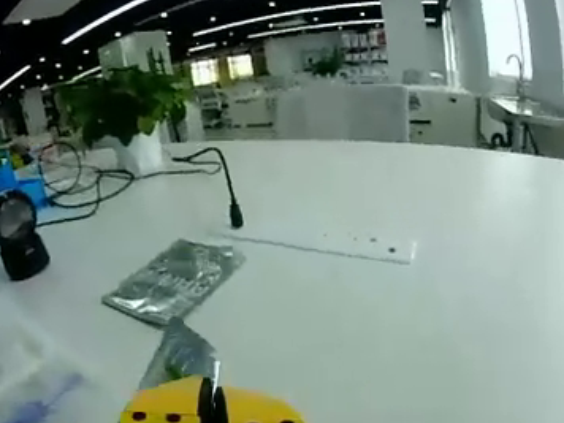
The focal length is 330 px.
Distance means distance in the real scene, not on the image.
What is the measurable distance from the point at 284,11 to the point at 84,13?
3395mm

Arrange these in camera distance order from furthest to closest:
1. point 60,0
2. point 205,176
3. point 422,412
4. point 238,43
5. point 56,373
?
point 238,43
point 60,0
point 205,176
point 56,373
point 422,412

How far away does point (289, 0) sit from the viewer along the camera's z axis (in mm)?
5212

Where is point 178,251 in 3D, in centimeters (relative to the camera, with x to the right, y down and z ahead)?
(-14.2, 5.5, 44.6)

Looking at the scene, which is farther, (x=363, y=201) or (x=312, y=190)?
(x=312, y=190)

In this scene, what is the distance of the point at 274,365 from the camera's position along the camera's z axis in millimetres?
259

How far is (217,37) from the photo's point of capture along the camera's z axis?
18.236 ft

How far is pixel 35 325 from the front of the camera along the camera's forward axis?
30.3 cm

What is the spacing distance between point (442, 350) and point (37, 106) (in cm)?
672.5

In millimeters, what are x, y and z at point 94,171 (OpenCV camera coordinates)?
(-618, -137, 988)

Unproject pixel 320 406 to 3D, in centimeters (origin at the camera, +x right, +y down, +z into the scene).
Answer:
(3.3, 14.2, 21.7)

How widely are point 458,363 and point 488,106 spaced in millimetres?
2113

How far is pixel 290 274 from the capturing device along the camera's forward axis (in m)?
0.380

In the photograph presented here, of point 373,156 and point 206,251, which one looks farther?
point 373,156

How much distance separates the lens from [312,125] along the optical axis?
1.078 metres

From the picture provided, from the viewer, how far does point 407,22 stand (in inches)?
169.68

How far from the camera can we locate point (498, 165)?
0.674 metres

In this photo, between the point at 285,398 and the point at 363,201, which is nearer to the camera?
the point at 285,398

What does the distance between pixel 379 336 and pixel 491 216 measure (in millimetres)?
318

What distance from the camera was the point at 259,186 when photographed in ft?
2.196

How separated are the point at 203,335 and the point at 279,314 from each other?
76mm

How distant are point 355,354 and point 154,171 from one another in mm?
768

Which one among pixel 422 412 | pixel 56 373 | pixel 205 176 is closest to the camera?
pixel 422 412
